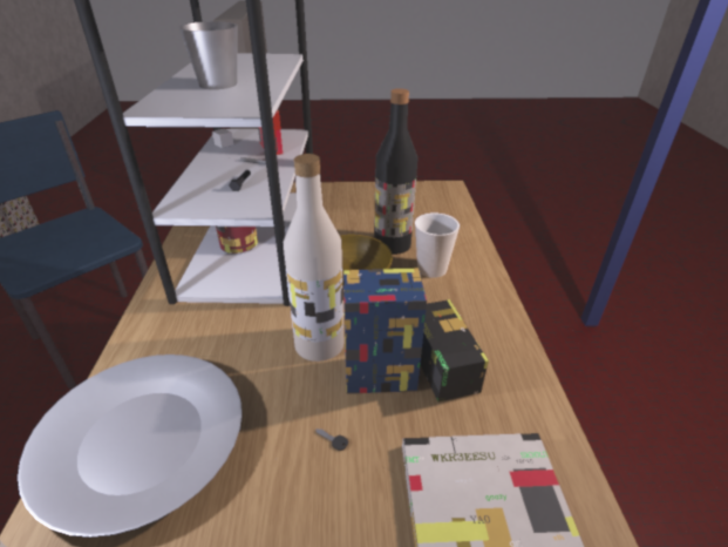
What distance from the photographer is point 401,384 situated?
2.120ft

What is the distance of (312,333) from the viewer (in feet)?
2.193

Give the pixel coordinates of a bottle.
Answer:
(313,269)

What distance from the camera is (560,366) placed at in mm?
1859

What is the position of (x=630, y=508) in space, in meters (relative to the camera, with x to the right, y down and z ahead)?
(0.792, 0.700, 1.406)

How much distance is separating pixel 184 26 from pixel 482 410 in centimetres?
70.7

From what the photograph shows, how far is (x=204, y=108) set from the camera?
0.656 metres

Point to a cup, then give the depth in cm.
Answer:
[435,245], 81.9 cm

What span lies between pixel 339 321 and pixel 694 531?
1.368 m

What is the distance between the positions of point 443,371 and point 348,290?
0.163 meters

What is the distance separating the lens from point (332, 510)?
0.522m

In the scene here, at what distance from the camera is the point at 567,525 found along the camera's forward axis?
0.495 m

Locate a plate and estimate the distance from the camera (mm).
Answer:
[129,445], 581 mm

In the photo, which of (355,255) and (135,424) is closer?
(135,424)

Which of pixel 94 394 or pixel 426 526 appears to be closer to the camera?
pixel 426 526

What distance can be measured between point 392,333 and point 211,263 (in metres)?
0.446

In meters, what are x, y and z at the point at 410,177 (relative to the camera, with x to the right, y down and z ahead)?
(0.084, -0.171, 0.844)

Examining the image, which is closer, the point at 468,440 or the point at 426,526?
the point at 426,526

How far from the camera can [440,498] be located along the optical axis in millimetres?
517

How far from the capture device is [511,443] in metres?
0.573
